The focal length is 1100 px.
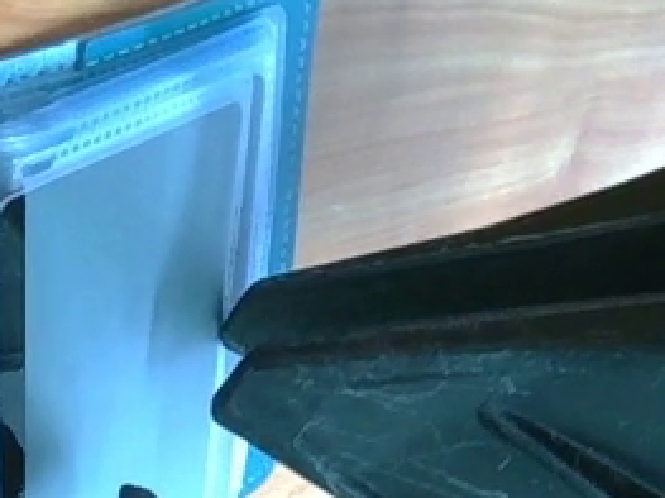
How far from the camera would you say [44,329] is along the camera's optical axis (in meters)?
0.136

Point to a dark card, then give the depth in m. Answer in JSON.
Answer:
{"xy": [6, 367], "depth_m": 0.131}

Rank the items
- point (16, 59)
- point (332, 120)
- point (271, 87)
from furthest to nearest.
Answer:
1. point (332, 120)
2. point (271, 87)
3. point (16, 59)

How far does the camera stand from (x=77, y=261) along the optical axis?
138mm

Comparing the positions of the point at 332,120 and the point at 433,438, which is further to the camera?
the point at 332,120

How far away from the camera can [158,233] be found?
6.08 inches

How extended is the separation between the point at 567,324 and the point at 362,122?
89mm

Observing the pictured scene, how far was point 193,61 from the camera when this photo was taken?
158 millimetres

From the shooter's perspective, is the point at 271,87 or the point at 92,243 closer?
the point at 92,243

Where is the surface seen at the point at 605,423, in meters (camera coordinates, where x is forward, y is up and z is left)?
(0.156, -0.024, -0.035)

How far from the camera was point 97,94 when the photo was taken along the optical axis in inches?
5.46

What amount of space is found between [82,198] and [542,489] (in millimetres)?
76

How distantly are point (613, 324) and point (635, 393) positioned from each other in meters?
0.010

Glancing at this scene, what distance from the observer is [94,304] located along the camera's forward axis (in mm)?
145

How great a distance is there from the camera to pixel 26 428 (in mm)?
138

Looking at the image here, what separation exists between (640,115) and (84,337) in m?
0.293

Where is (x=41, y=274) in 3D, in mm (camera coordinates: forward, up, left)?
(132, -3, 36)

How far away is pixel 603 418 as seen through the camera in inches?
6.12
